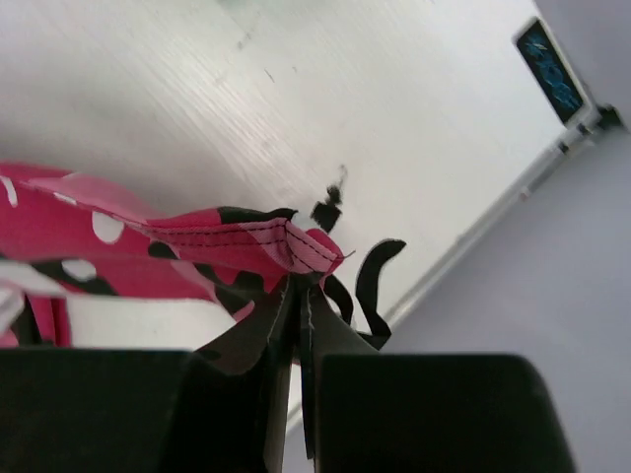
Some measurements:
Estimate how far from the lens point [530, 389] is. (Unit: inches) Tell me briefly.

Around 1.3 inches.

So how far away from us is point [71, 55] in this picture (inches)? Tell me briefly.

Close to 9.7 inches.

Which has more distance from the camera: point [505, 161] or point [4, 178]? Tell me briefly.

Point [505, 161] is farther.

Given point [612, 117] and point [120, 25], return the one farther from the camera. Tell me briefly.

Farther: point [612, 117]

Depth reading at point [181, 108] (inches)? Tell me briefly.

Looks like 10.5 inches.

